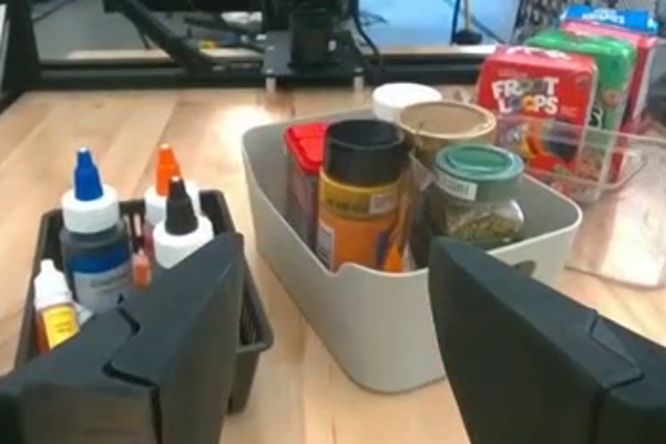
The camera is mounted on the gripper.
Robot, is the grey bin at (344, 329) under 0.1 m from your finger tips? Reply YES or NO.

NO

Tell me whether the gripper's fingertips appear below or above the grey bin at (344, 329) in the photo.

above

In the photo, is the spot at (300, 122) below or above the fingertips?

above

